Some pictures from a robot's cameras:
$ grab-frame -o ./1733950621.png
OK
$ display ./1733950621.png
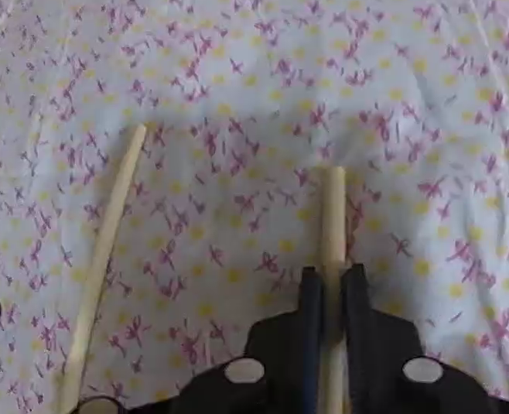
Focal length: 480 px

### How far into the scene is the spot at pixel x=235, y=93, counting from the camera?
15.8 cm

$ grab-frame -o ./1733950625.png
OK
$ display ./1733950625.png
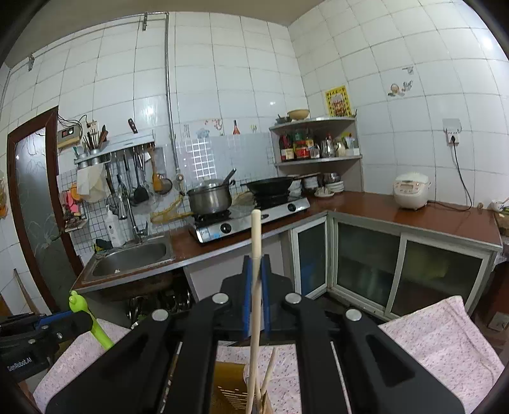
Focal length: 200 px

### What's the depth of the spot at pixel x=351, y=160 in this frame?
154.3 cm

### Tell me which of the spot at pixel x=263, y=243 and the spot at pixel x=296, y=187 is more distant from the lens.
the spot at pixel x=296, y=187

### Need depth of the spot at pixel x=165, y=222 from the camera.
126.3 cm

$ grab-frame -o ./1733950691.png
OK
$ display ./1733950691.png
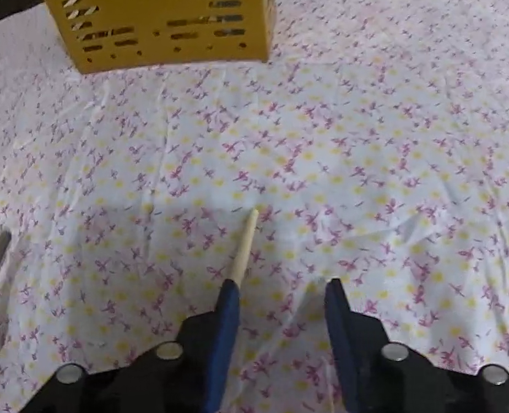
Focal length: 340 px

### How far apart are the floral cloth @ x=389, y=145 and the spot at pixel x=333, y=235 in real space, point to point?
5.9 cm

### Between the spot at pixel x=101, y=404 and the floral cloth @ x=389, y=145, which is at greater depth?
the floral cloth @ x=389, y=145

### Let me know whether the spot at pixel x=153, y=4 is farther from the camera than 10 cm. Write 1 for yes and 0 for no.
1

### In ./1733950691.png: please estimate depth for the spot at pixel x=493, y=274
12.3 cm

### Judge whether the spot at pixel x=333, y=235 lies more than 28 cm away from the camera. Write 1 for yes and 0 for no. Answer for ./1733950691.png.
0

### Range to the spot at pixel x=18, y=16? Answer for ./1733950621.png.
21.2 cm

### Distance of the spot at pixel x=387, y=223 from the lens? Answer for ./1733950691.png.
14.3 cm

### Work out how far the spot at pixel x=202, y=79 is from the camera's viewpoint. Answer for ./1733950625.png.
126.0 cm

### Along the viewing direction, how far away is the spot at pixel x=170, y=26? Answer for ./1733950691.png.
19.2 cm

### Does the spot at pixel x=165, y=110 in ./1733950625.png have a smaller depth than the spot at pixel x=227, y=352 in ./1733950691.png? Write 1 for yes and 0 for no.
0

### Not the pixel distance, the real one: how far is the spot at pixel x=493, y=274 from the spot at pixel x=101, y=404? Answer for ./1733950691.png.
15.7 cm

